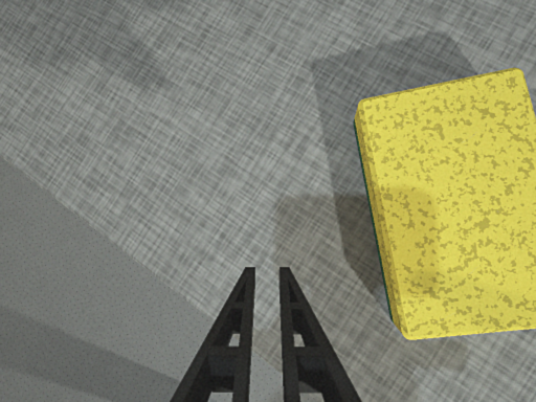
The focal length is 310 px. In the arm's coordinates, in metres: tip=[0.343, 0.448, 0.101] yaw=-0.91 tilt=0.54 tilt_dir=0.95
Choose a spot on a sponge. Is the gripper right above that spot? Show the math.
Sponge: at (453, 203)
Spot straight below the gripper: (290, 257)
Offset right in the picture ≈ 0.073 m
Offset up in the picture ≈ 0.026 m
Picture right, in the arm's axes = (cos(yaw), sin(yaw)) = (cos(-0.91), sin(-0.91)) = (0.614, -0.790)
Picture up, in the arm's axes = (-sin(yaw), cos(yaw)) = (0.790, 0.614)
Move = offset right · picture right + offset up · picture up = 0.073 · (0.614, -0.790) + 0.026 · (0.790, 0.614) = (0.065, -0.042) m
New position = tip + move = (0.343, 0.448) + (0.065, -0.042) = (0.408, 0.406) m
Distance to move = √(0.065² + (-0.042)²) = 0.077 m
Lined up (within 0.02 m)? 0.077 ≥ 0.02, so no
